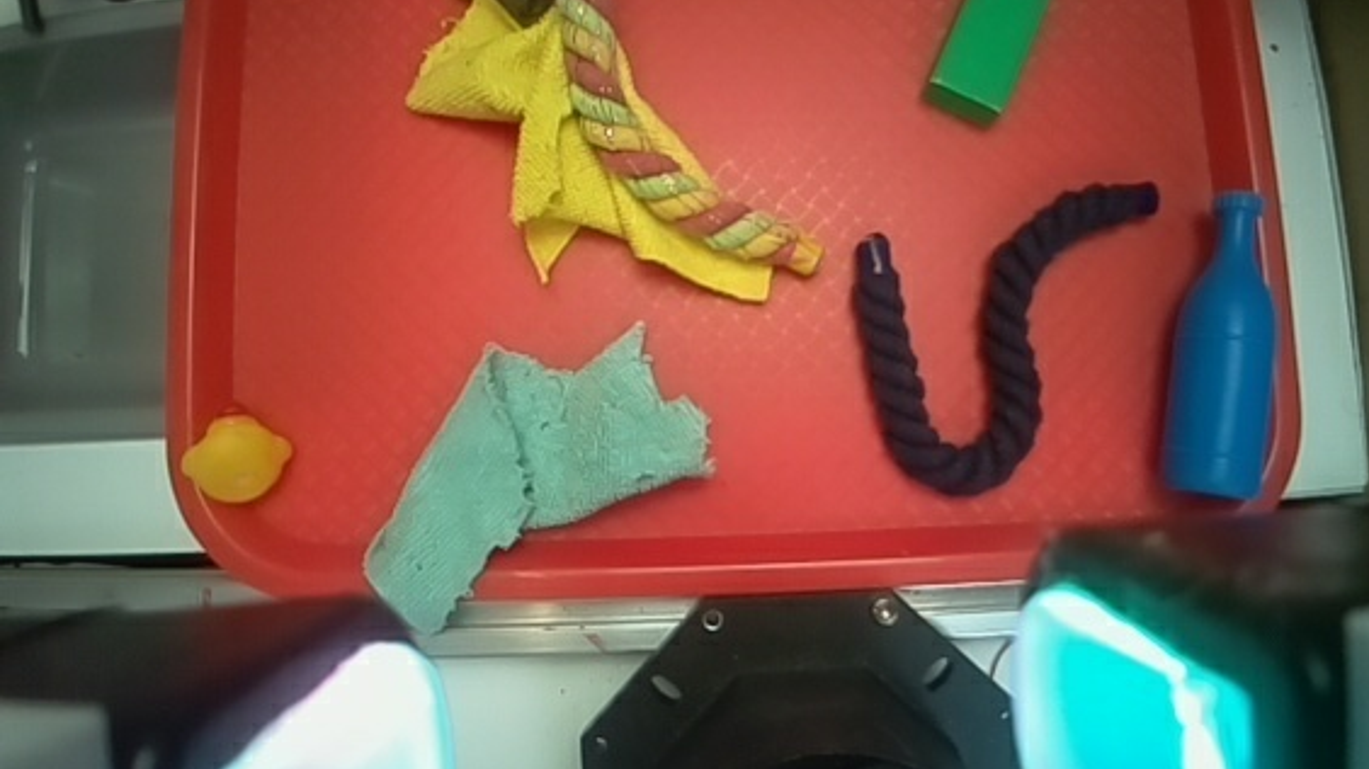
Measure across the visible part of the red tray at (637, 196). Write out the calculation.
True size ≈ 42.7 cm
Endpoints: (176, 211), (1272, 176)
Size in the image = sqrt((1272 - 176)^2 + (211 - 176)^2) = 1097 px
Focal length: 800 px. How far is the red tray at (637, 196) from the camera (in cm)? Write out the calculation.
Depth = focal length * true size / size in the image = 800 * 42.7 / 1097 = 31.1 cm
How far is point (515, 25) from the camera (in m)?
0.313
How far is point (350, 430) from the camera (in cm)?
30.5
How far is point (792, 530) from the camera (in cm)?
30.5
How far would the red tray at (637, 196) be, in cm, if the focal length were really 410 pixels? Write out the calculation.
Depth = focal length * true size / size in the image = 410 * 42.7 / 1097 = 16.0 cm
